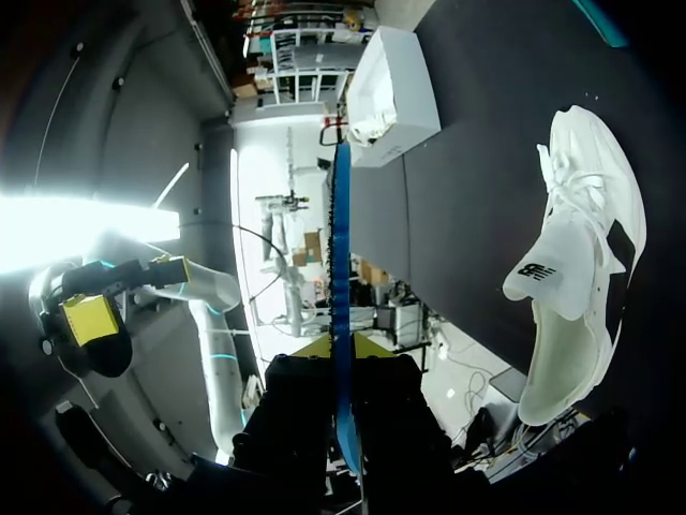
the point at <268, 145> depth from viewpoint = 4394 millimeters.
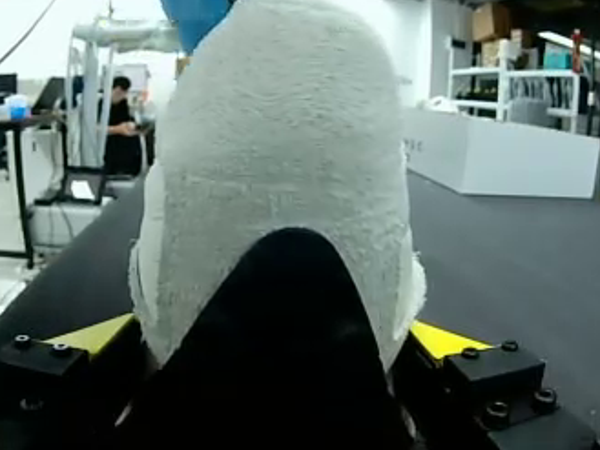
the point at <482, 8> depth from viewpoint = 4085 millimeters.
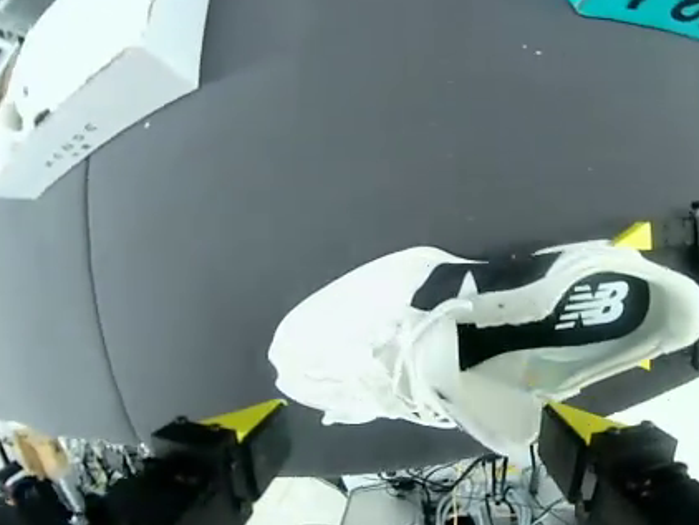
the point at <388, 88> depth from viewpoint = 267 millimeters.
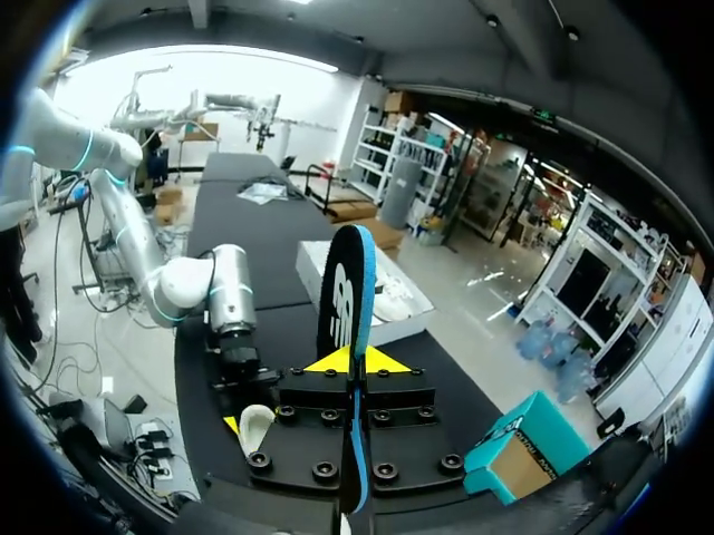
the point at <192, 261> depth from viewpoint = 380 millimeters.
